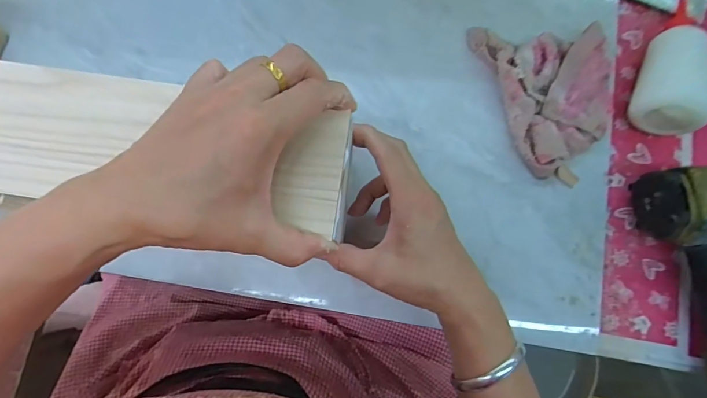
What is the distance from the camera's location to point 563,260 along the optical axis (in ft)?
1.222

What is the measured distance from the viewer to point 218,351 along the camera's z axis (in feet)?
1.294

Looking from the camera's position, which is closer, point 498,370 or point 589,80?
point 498,370

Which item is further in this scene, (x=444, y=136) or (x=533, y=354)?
(x=533, y=354)

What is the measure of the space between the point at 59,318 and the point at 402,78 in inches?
25.26

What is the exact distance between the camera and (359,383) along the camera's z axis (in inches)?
15.91

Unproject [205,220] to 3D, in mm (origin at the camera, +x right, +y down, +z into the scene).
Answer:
(-76, 11, 204)

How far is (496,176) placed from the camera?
1.273 ft

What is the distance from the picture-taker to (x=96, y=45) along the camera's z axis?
0.421 meters

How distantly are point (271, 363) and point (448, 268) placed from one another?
0.201 metres

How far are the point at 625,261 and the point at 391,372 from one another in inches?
10.09

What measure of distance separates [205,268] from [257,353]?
9.9 centimetres

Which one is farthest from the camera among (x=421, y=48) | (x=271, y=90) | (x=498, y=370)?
(x=421, y=48)

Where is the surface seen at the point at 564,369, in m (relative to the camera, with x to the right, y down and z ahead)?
(0.370, 0.300, 0.696)

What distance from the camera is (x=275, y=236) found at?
227mm

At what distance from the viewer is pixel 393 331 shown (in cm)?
45.8

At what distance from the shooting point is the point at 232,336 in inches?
16.24

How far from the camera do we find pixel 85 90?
0.265m

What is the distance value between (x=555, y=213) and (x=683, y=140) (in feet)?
0.547

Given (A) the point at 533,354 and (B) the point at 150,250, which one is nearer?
(B) the point at 150,250

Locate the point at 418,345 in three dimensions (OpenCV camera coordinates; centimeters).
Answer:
(7.2, 16.3, 44.0)

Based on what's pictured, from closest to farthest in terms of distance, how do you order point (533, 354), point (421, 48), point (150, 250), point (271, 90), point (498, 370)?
point (271, 90)
point (498, 370)
point (150, 250)
point (421, 48)
point (533, 354)

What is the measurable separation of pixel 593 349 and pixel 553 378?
417mm
